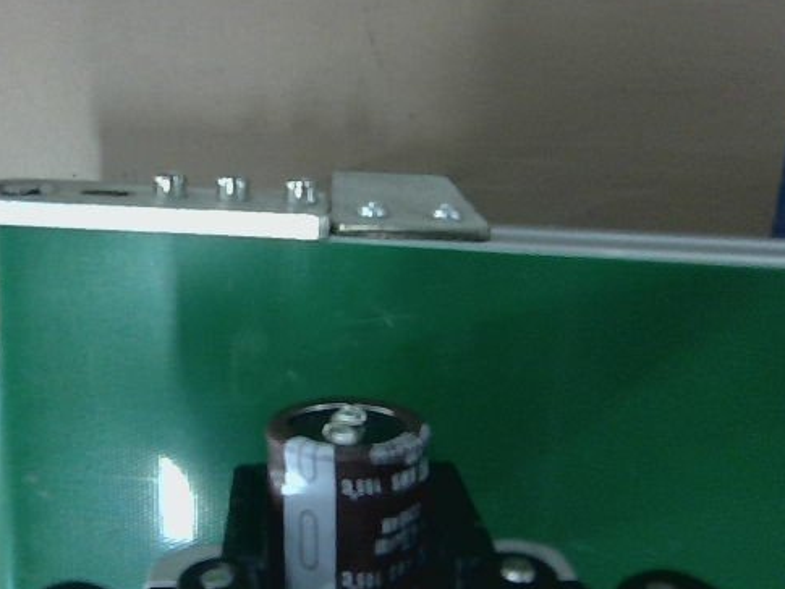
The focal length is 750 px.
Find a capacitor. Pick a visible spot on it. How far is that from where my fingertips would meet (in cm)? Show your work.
Where the fingertips would meet: pixel (342, 510), depth ≈ 16.0 cm
Capacitor: pixel (347, 458), depth ≈ 12.7 cm
Ahead = object depth - fingertip depth = 12.7 - 16.0 = -3.3 cm
Right of the fingertips ≈ -0.2 cm
Down from the fingertips ≈ -2.1 cm
Distance = √(ahead² + right² + down²) = √((-3.3)² + (-0.2)² + (-2.1)²) = 3.9 cm
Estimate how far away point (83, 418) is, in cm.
17.1
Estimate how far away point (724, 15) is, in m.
0.206
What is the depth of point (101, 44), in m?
0.219
